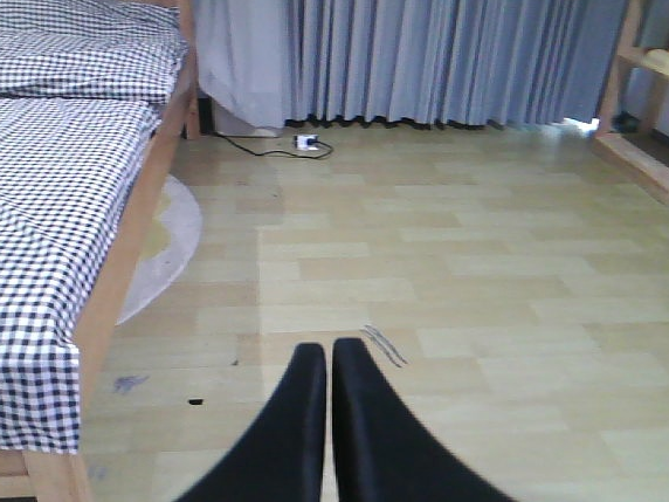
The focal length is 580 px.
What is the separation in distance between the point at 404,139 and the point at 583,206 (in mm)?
956

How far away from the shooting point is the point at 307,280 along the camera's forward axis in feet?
5.929

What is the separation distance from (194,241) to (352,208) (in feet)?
2.091

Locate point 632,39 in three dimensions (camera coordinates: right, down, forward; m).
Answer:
(1.378, -0.983, 2.700)

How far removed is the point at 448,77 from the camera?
2.969 m

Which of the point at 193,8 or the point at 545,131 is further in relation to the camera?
the point at 545,131

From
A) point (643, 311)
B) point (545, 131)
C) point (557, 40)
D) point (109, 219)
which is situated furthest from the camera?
point (545, 131)

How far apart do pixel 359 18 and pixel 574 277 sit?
1637mm

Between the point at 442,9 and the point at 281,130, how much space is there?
0.969 metres

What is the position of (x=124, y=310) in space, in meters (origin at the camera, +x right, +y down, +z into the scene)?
(-0.580, 0.165, 1.604)

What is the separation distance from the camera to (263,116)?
2.800 m

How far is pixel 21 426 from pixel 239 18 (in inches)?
85.23

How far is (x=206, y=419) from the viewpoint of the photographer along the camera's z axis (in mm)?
1299

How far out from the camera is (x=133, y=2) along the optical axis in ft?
8.001

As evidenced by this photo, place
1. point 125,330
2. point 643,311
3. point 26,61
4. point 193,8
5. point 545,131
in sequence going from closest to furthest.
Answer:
1. point 125,330
2. point 26,61
3. point 643,311
4. point 193,8
5. point 545,131

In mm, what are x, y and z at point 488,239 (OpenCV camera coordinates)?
(556, -42, 2105)

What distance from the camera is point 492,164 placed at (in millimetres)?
2733

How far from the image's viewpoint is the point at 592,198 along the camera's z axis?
2455mm

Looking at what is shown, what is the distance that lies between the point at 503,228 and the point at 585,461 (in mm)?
1051

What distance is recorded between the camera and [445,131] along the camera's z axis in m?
3.107

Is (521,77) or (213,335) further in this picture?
(521,77)

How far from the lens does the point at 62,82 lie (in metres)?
1.632

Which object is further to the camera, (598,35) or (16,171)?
(598,35)
